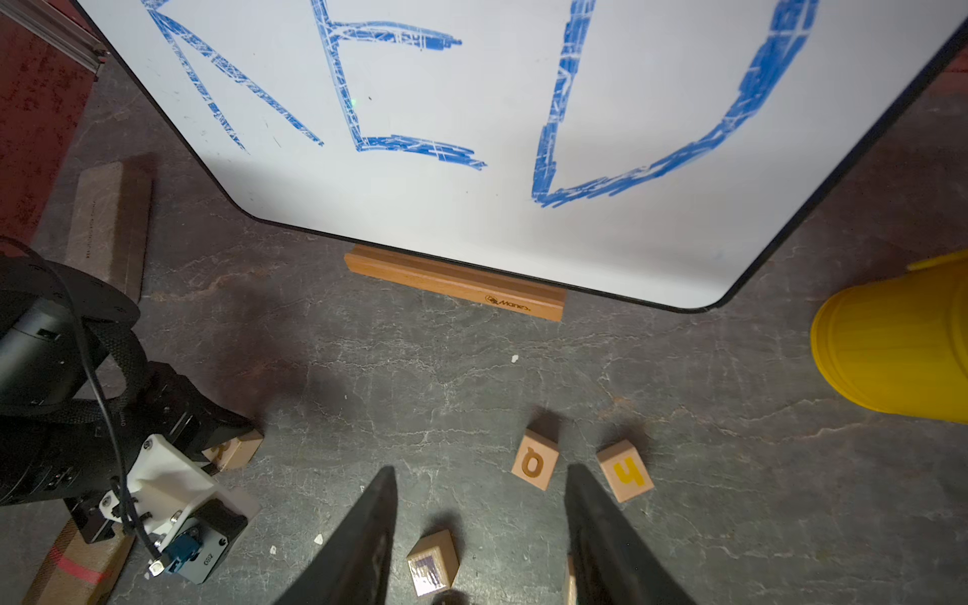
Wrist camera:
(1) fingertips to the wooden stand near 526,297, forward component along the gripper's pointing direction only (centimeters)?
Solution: About 17.2 centimeters, forward only.
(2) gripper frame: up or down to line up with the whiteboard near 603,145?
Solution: In the end effector's frame, the vertical direction toward the whiteboard near 603,145 is up.
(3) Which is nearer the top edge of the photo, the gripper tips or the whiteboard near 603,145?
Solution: The whiteboard near 603,145 is closer to the top edge than the gripper tips.
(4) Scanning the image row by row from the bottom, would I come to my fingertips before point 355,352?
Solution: Yes.
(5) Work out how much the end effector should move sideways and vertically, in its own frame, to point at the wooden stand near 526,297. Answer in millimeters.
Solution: Shift 35 millimeters to the right and 30 millimeters down.
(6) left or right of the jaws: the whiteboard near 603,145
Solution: Should be right.
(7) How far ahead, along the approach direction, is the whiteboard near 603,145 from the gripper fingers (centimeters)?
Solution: 12.5 centimeters from the fingertips.
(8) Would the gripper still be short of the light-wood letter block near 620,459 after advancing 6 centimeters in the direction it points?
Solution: Yes
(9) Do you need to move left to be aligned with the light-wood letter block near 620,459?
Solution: No
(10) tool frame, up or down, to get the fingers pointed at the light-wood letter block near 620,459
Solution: Move the gripper down.
